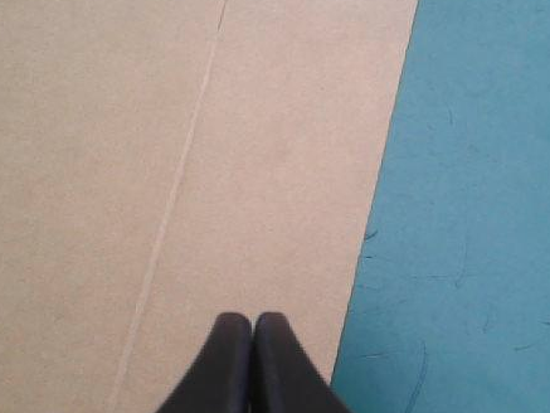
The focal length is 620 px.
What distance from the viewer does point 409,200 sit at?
12.27 inches

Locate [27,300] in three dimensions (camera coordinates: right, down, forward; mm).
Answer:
(-124, 47, 309)

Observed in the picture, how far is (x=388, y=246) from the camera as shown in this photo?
30.8 centimetres

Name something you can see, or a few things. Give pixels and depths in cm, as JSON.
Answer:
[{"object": "box", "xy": [32, 173], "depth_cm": 32.2}]

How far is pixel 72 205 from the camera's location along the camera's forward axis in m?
0.317

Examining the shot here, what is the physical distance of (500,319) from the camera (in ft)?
0.976

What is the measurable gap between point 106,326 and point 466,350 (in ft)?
0.562

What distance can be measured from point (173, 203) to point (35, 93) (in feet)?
0.324

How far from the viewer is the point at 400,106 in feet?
1.057

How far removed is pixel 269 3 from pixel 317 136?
0.265ft

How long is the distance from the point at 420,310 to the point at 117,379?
0.148m

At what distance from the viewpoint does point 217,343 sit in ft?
0.339

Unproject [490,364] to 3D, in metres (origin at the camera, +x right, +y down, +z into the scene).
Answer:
(0.098, 0.072, 0.294)

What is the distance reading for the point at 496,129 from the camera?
31.6 cm

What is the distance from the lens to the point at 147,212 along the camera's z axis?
1.033 feet
